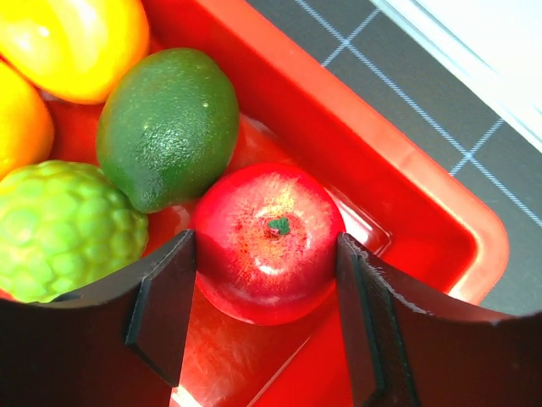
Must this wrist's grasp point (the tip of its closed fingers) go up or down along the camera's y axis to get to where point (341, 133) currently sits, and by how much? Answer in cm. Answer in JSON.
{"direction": "up", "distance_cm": 4.8}

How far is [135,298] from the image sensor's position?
0.07 metres

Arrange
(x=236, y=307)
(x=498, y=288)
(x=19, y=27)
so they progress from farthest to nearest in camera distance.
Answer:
(x=498, y=288), (x=19, y=27), (x=236, y=307)

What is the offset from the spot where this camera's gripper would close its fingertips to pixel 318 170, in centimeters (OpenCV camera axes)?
(3.1, -3.8, 5.3)

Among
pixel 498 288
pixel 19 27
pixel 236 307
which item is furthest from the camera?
pixel 498 288

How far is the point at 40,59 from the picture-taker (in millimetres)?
156

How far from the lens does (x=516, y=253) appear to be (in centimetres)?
21.1

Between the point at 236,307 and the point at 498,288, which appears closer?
the point at 236,307

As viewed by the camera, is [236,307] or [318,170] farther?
[318,170]

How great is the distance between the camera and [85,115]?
8.01 inches

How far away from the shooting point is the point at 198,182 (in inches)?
6.32

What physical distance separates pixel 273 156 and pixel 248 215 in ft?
0.28

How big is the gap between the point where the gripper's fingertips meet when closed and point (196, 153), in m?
0.05

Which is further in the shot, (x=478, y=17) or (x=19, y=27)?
(x=478, y=17)

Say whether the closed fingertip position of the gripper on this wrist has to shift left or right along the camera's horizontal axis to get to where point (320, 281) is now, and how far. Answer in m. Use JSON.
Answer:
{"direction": "right", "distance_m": 0.019}

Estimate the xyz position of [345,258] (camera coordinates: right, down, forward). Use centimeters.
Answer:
(2.5, 1.9, 11.5)

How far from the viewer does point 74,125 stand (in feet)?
0.67

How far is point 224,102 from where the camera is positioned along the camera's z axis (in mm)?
158

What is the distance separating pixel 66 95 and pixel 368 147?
0.15 metres

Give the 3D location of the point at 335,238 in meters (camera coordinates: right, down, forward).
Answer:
(0.026, 0.014, 0.134)

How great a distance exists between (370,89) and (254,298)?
0.16 meters

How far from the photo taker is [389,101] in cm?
21.7

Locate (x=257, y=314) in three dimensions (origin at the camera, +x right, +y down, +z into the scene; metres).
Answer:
(-0.006, 0.044, 0.131)

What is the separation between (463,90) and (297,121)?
130 mm

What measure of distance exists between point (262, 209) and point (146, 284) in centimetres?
5.6

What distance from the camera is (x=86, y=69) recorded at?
0.16 metres

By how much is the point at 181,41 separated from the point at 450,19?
17.8cm
